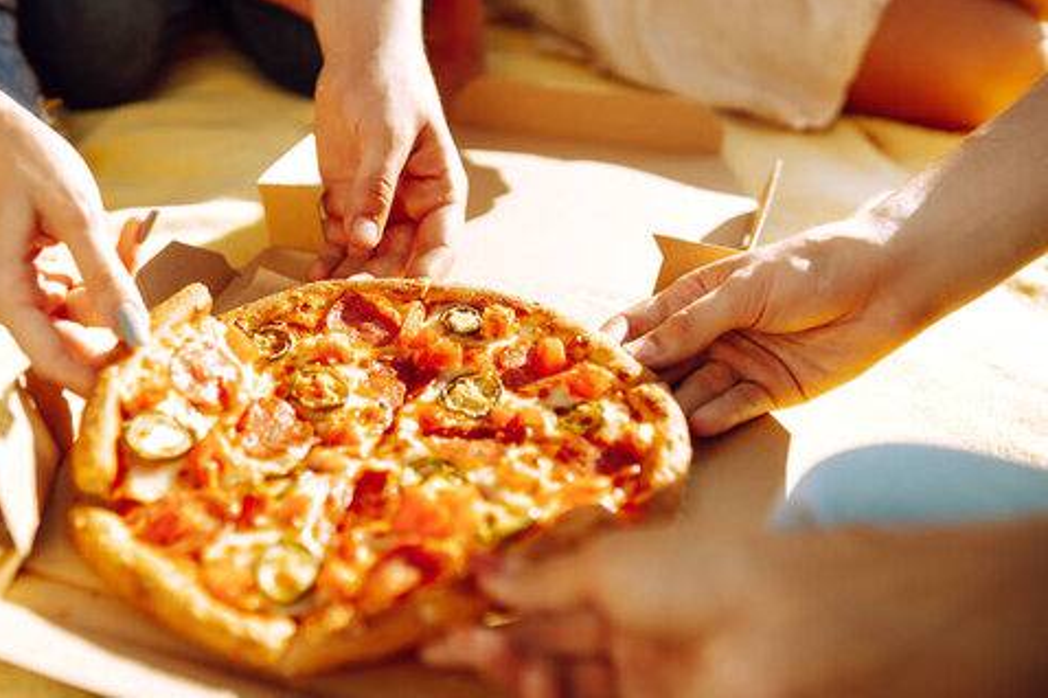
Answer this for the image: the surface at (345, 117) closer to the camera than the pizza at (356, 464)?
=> no
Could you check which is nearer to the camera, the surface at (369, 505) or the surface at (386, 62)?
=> surface at (369, 505)
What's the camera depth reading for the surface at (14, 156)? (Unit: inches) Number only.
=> 24.4
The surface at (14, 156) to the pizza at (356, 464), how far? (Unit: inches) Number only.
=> 9.1
